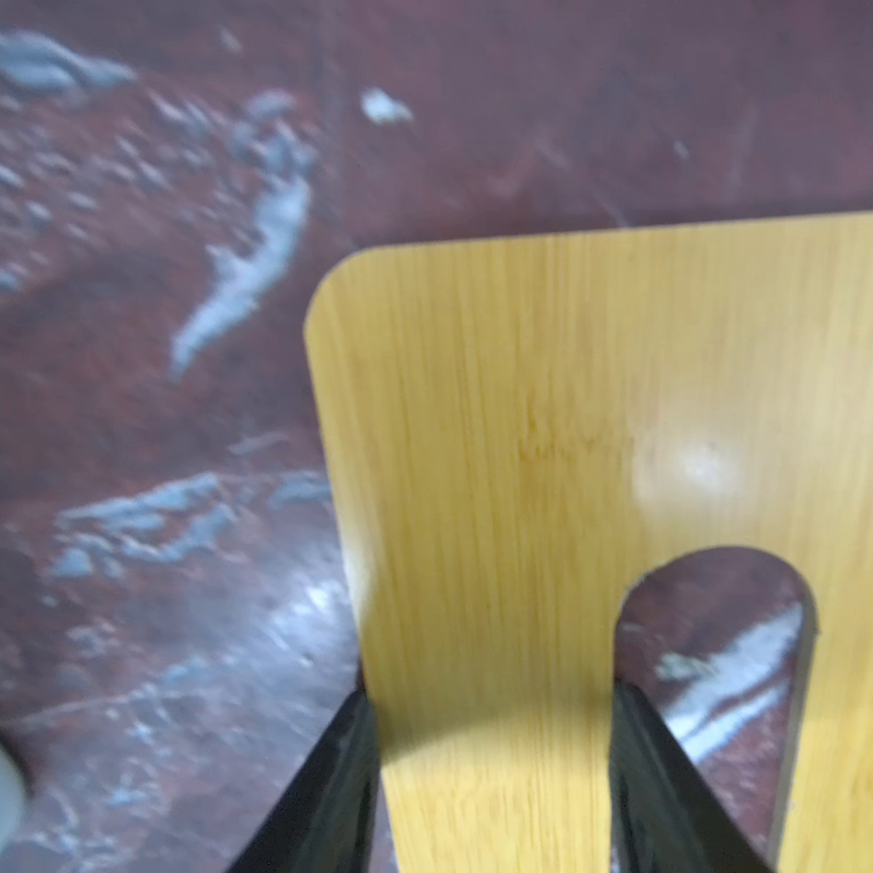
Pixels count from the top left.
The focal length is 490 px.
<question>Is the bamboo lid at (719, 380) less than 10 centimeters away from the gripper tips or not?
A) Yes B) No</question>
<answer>A</answer>
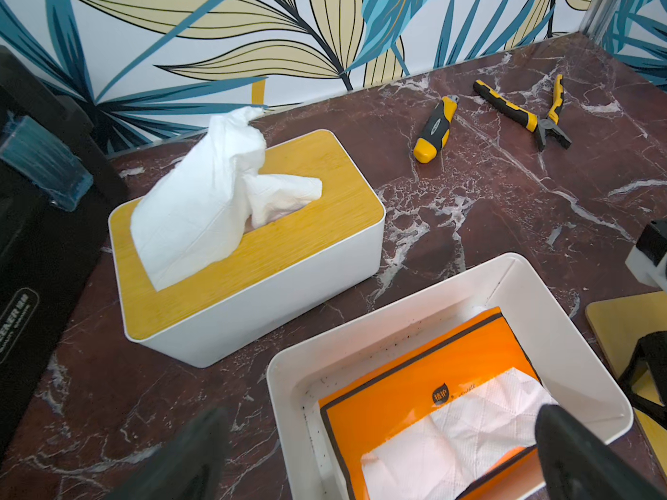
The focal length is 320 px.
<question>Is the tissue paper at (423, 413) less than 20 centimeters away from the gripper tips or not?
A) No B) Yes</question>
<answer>B</answer>
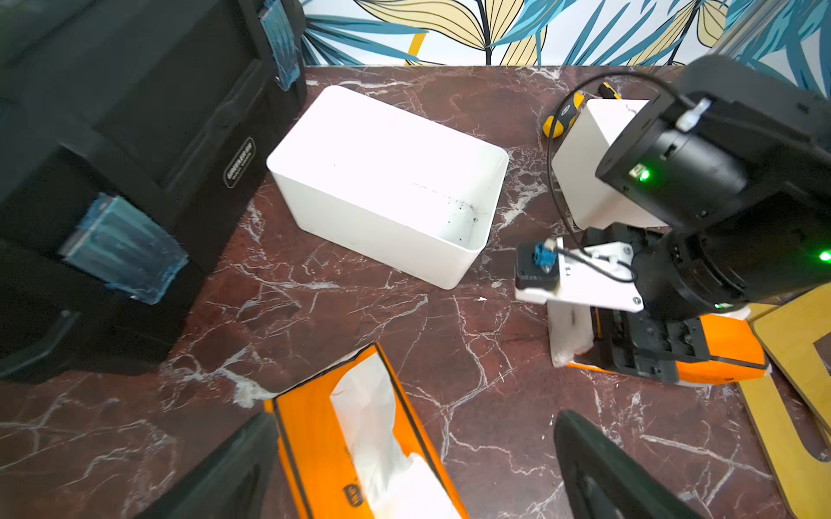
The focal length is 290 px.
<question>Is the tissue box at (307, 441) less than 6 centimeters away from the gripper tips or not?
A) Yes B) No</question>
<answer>B</answer>
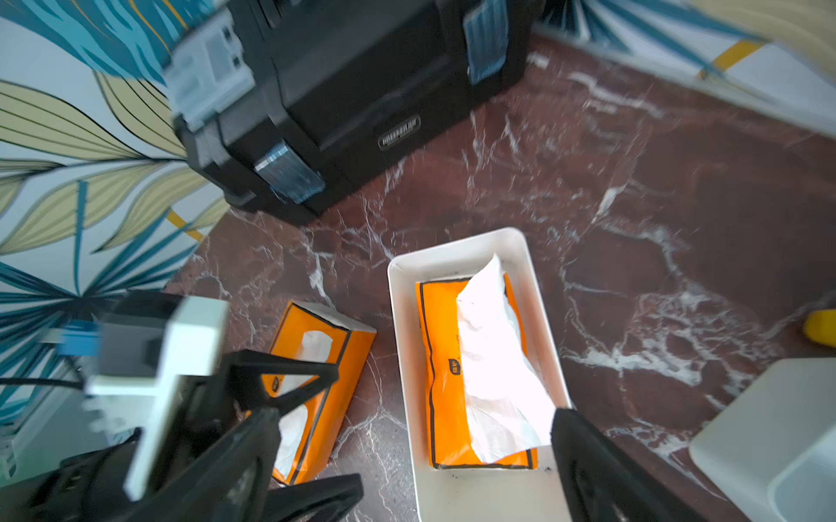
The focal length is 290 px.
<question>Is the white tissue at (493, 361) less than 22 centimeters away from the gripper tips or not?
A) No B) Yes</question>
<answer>B</answer>
